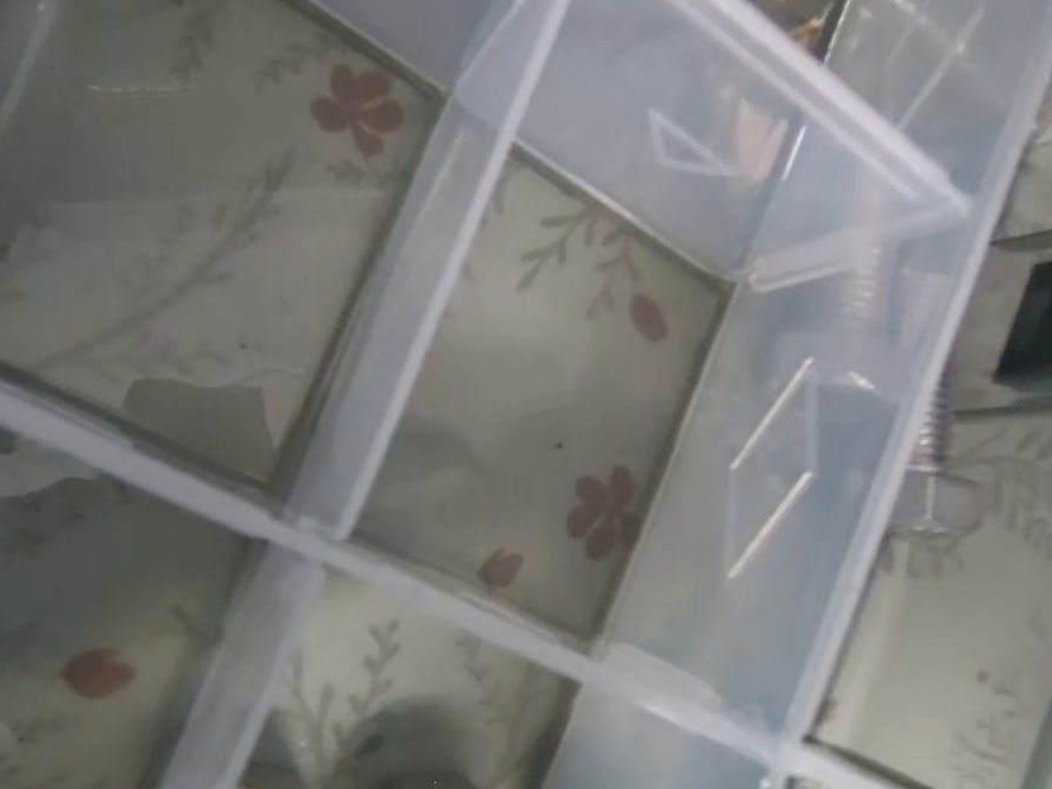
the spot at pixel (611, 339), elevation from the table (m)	0.000
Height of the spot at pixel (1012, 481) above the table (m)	0.026
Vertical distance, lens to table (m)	0.140
